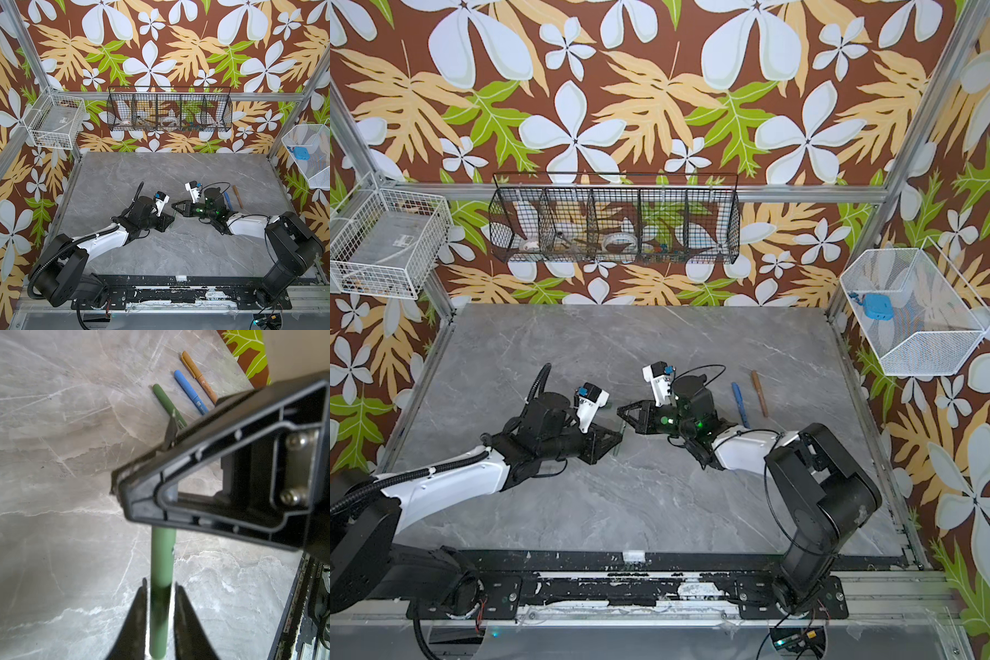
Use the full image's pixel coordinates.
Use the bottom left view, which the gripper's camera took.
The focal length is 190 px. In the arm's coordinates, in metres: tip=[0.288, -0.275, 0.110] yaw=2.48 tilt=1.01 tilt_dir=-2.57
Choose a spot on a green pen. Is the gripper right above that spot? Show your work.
Green pen: pixel (162, 558)
Where the gripper would land: (158, 600)
Error right in the image: about -0.004 m
Error up in the image: about 0.017 m
Image right, in the arm's axes = (cos(yaw), sin(yaw)) = (cos(2.48), sin(2.48)) = (-0.789, 0.614)
Image up, in the arm's axes = (-sin(yaw), cos(yaw)) = (-0.614, -0.789)
Move = error right * image right + error up * image up = -0.004 * (-0.789, 0.614) + 0.017 * (-0.614, -0.789) = (-0.007, -0.016) m
New position = tip + move = (0.288, -0.275) + (-0.007, -0.016) = (0.281, -0.291) m
Length of the move = sqrt((-0.007)^2 + (-0.016)^2) = 0.017 m
Lined up (within 0.02 m)? 0.017 < 0.02, so yes
